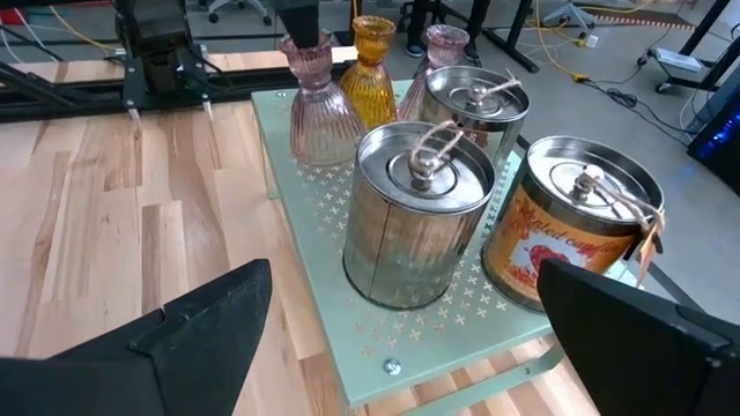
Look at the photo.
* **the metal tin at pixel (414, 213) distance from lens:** 180 mm
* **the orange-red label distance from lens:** 216 mm
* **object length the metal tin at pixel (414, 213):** 111 mm
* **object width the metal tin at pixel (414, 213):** 68 mm
